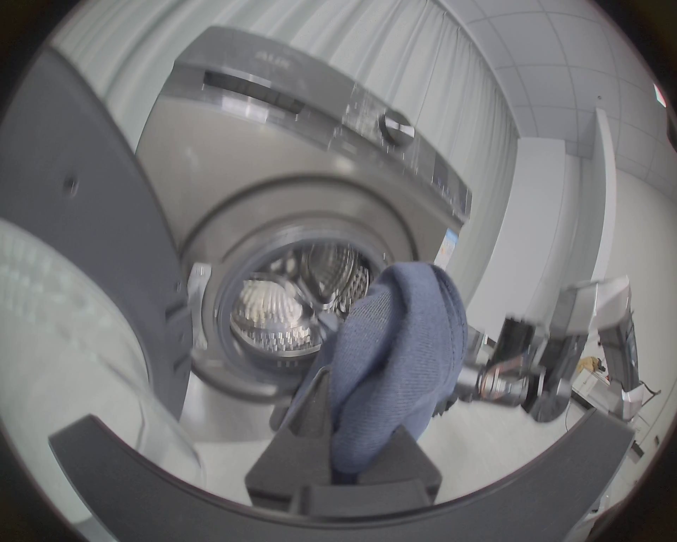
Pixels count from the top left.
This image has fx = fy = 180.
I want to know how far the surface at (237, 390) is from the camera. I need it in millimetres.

276 mm

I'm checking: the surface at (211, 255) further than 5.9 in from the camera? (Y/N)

Y

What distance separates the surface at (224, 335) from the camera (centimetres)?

23.5 cm

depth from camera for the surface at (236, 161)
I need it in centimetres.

16.5 cm

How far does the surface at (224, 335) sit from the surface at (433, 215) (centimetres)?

41.4 cm

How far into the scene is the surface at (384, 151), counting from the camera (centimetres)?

22.7 cm

